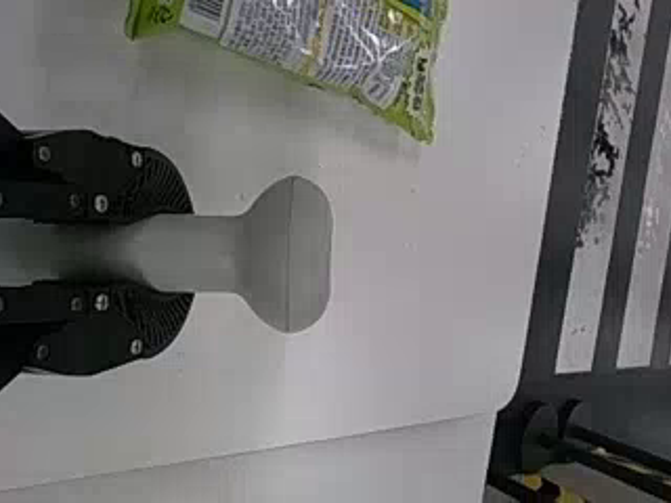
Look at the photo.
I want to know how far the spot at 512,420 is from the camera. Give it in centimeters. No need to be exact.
199 centimeters.
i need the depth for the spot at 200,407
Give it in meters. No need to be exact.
0.29 meters.
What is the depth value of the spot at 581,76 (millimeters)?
2056 millimeters.
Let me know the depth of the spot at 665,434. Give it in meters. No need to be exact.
3.33 meters.
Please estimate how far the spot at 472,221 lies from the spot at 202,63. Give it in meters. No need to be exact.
0.29 meters.
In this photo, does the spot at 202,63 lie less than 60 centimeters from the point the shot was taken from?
Yep.
